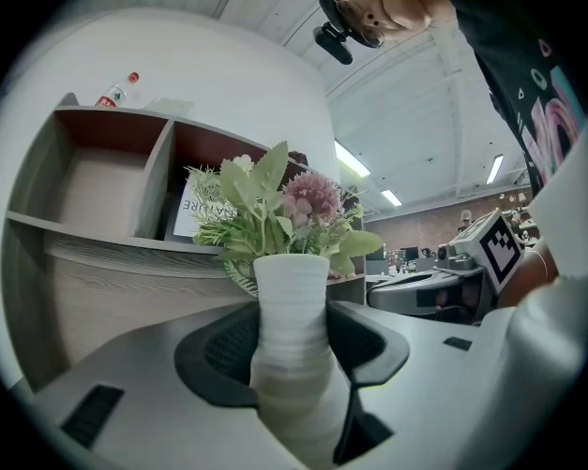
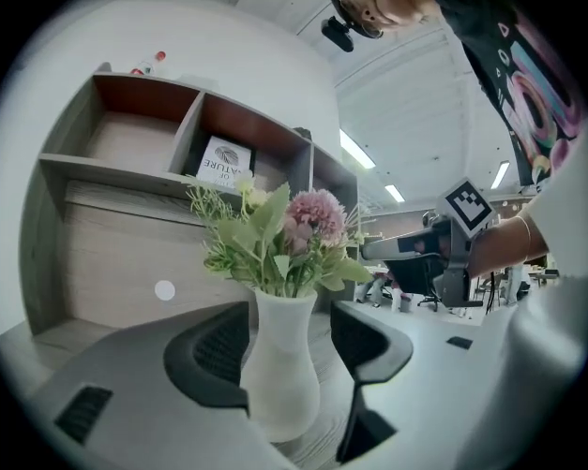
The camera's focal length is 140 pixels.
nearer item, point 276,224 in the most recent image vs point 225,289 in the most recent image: Point 276,224 in the most recent image.
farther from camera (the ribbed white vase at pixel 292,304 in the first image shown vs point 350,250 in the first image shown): Point 350,250 in the first image shown.
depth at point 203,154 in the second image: 29.6 cm.
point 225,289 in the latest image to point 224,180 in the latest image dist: 28.3 cm.
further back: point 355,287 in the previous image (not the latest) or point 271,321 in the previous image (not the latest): Point 355,287 in the previous image (not the latest).
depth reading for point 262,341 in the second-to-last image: 8.0 cm.
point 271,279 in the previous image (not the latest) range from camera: 8.2 cm.
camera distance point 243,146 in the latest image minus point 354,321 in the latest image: 29.3 cm.
